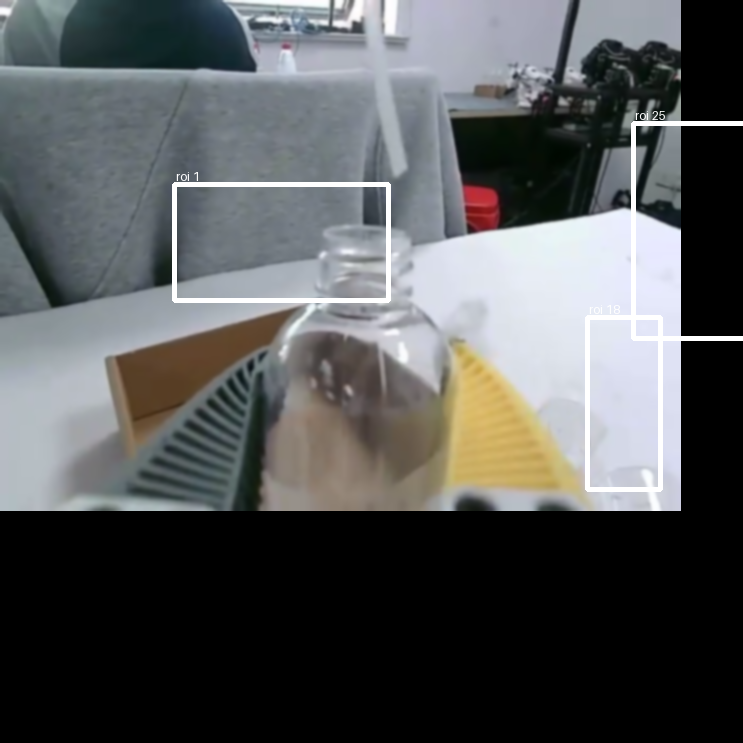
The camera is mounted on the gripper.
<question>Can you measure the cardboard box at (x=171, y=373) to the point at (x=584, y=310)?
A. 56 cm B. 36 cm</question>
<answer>B. 36 cm</answer>
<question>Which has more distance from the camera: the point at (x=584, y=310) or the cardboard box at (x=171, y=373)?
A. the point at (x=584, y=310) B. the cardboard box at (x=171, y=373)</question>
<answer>A. the point at (x=584, y=310)</answer>
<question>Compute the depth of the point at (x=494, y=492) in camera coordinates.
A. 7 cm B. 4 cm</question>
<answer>A. 7 cm</answer>
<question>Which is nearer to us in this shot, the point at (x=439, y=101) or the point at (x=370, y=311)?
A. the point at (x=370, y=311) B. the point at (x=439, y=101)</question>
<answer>A. the point at (x=370, y=311)</answer>
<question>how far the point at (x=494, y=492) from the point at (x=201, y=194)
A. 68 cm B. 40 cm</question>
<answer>B. 40 cm</answer>
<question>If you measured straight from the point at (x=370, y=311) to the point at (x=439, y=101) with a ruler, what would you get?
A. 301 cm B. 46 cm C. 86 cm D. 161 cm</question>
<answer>B. 46 cm</answer>
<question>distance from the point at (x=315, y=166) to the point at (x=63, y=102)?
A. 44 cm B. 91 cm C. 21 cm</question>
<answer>C. 21 cm</answer>
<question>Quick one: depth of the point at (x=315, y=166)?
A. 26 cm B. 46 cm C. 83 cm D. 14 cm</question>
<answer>B. 46 cm</answer>
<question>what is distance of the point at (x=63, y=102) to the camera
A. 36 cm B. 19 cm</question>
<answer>A. 36 cm</answer>
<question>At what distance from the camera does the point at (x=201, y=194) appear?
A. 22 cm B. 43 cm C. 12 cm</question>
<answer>B. 43 cm</answer>
